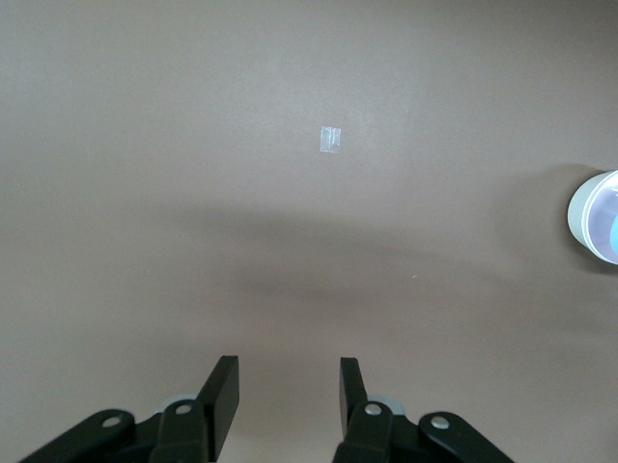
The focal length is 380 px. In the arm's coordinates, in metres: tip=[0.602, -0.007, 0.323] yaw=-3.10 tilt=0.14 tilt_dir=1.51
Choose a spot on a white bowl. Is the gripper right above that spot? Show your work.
White bowl: pixel (593, 206)
Spot straight below the gripper: (307, 227)
Gap right in the picture ≈ 0.339 m
Gap up in the picture ≈ 0.025 m
Picture right, in the arm's axes = (cos(yaw), sin(yaw)) = (cos(-3.10), sin(-3.10)) = (-0.999, -0.042)
Picture up, in the arm's axes = (-sin(yaw), cos(yaw)) = (0.042, -0.999)
Move = gap right × picture right + gap up × picture up = 0.339 × (-0.999, -0.042) + 0.025 × (0.042, -0.999) = (-0.338, -0.039) m
New position = tip + move = (0.602, -0.007) + (-0.338, -0.039) = (0.264, -0.046) m
Distance to move = √((-0.338)² + (-0.039)²) = 0.340 m
Lined up (within 0.02 m)? 0.340 ≥ 0.02, so no
